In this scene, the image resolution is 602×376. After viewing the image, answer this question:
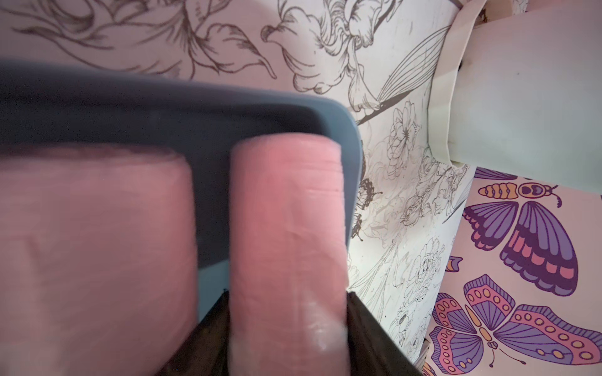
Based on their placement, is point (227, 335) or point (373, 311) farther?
point (373, 311)

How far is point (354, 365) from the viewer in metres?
0.076

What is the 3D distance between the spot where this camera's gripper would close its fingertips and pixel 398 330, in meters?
0.336

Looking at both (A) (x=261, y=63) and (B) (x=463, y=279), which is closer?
(A) (x=261, y=63)

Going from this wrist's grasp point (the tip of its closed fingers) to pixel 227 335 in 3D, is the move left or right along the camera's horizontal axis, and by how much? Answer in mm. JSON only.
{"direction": "left", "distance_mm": 22}

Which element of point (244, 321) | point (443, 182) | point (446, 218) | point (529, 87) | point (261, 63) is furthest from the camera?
point (446, 218)

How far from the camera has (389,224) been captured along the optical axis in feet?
0.698

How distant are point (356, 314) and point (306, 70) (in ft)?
0.342

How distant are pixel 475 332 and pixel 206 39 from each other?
0.628m

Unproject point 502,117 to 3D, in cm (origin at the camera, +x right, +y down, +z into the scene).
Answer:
(16.4, -4.8, 16.4)

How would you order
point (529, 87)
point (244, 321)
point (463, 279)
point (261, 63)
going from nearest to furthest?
point (244, 321)
point (261, 63)
point (529, 87)
point (463, 279)

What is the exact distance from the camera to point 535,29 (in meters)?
0.153

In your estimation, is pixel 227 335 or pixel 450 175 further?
pixel 450 175

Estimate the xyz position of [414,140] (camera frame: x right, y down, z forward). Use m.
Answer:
(0.113, -0.038, 0.195)

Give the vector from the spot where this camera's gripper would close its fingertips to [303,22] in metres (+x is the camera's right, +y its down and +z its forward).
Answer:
(0.006, -0.122, 0.004)

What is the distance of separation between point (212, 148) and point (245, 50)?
40 mm

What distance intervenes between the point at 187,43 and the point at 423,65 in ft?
0.581

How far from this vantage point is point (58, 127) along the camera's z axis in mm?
62

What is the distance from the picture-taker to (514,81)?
0.513 ft

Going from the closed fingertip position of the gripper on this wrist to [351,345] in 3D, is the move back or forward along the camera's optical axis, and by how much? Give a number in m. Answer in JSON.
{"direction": "back", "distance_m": 0.018}

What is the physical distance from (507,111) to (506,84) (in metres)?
0.019

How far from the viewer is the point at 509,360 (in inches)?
15.43

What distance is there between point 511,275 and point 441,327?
0.183m

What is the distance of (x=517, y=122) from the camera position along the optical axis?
158 mm

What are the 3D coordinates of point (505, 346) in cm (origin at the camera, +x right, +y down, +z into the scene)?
(40.1, 28.4, 39.5)

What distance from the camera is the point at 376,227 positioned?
0.645ft

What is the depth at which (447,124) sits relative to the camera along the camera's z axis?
7.34 inches
